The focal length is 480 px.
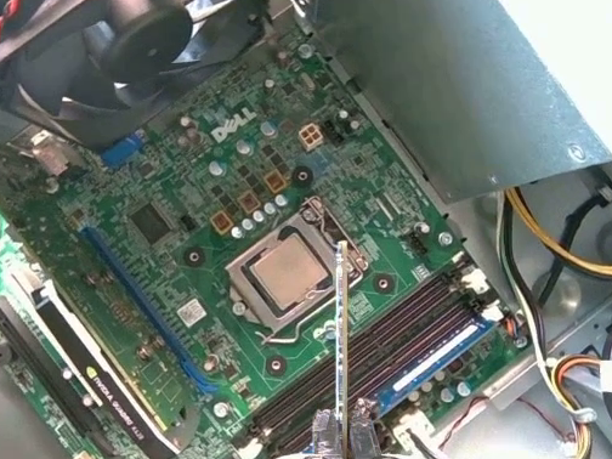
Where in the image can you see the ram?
[343,333]

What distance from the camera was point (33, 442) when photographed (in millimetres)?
251

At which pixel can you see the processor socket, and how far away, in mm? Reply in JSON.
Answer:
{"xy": [285, 277], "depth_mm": 263}

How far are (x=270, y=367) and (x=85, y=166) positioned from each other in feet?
0.49

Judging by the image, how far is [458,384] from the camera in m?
0.26

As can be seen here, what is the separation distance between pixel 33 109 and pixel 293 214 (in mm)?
141

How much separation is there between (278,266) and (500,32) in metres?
0.16

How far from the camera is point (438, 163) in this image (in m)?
0.25

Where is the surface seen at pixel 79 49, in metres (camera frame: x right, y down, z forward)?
(-0.075, -0.060, 0.161)

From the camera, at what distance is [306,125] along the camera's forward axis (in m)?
0.27

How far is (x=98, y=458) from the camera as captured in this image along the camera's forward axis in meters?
0.26

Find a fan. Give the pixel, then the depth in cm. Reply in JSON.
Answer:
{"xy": [134, 30], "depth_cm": 15.8}

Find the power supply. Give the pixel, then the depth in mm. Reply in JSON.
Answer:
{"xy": [510, 56], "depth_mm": 144}

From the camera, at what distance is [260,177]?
0.886 ft

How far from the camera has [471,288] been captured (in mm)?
262

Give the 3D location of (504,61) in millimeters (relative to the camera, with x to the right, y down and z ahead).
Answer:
(61, -52, 149)

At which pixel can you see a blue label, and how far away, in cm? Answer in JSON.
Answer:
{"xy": [441, 353], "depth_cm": 24.8}

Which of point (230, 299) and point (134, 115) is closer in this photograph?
point (134, 115)

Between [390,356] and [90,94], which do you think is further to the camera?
[390,356]

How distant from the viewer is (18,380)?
0.26 metres

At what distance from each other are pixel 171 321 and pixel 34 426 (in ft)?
0.30

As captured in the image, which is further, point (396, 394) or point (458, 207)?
point (458, 207)
